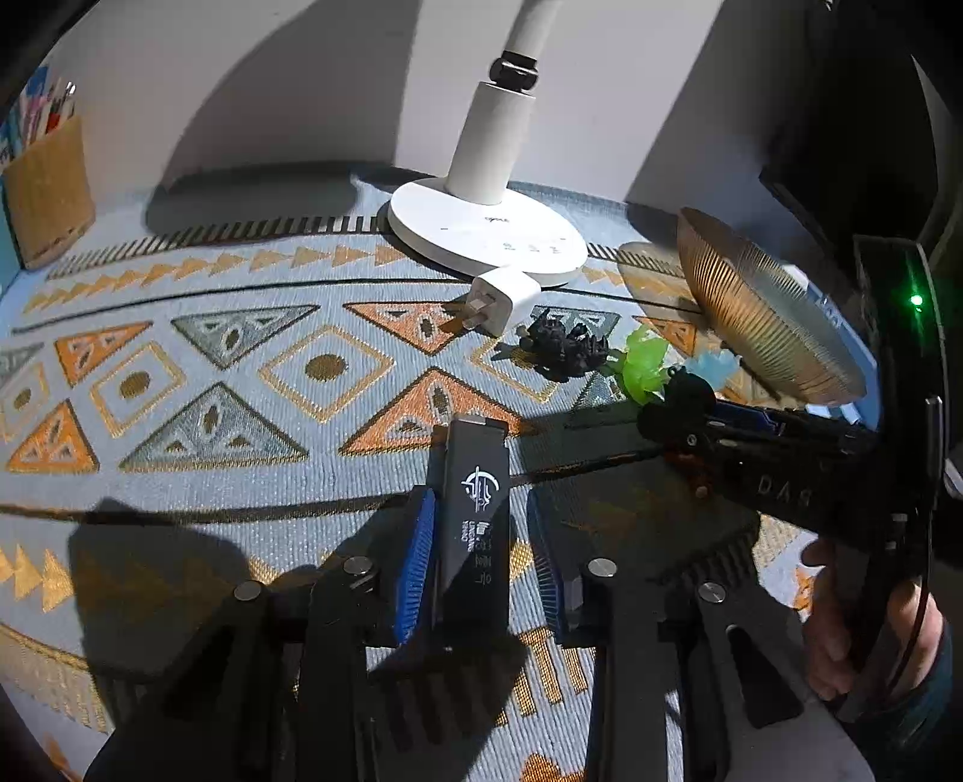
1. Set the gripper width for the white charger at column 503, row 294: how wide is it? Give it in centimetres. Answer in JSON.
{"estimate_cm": 3.3}
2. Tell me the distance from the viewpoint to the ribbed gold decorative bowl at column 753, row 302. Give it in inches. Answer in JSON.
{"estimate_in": 7.8}
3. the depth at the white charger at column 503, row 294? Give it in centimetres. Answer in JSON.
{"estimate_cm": 17.5}
